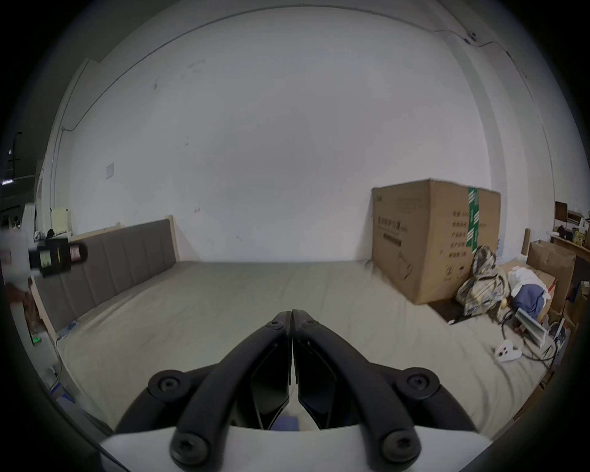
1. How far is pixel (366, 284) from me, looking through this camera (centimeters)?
78.3 cm
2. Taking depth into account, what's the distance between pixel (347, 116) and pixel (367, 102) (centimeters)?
20.6 cm
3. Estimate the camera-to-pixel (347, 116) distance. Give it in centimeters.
96.2 cm
